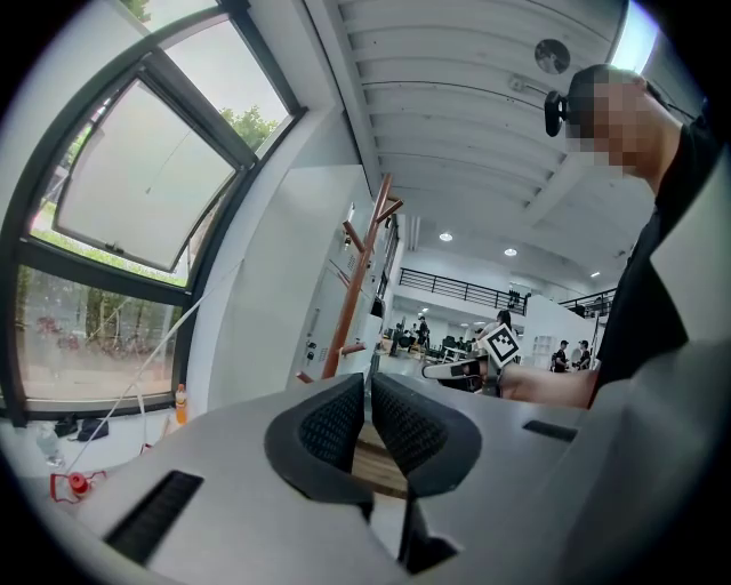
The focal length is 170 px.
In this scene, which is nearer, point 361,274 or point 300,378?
point 300,378

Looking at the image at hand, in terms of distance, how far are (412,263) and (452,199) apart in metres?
2.33

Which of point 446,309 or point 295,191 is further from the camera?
point 446,309

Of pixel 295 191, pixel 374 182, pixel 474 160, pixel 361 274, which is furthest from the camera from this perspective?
pixel 374 182

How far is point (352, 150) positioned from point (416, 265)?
3.23 m

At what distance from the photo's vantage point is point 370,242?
49.6 cm

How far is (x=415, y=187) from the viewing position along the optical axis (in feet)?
6.79

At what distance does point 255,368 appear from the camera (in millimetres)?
568

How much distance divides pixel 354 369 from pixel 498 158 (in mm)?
2482

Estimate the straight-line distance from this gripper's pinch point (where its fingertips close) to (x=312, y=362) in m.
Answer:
0.67

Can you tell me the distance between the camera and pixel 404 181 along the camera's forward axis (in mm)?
2004

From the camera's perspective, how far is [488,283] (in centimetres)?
373.9

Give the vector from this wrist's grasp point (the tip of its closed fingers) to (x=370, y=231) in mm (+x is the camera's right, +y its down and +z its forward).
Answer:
(2, -233, 393)

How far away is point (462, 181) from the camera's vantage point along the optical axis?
1.69 meters

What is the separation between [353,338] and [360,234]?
694 mm

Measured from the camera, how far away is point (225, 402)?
1.880 feet

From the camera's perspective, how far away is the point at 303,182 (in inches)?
28.74

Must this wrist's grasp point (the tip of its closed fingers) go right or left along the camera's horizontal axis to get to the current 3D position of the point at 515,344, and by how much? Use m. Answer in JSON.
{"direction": "right", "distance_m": 0.284}

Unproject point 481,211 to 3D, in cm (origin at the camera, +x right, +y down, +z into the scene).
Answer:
(152.8, -106.0, 194.9)

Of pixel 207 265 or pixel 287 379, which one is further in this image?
pixel 207 265

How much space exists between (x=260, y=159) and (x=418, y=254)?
3943mm

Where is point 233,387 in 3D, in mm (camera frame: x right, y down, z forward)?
(-577, 420, 576)

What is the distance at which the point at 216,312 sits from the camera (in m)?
0.68

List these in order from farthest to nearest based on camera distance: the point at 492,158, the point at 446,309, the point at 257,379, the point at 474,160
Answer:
the point at 446,309, the point at 474,160, the point at 492,158, the point at 257,379

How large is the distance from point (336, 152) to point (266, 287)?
1.25 metres

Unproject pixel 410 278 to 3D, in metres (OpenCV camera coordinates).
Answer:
(1.056, -0.309, 4.129)

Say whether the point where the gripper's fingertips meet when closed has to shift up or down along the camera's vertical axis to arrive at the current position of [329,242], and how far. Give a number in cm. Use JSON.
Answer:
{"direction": "up", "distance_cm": 22.9}
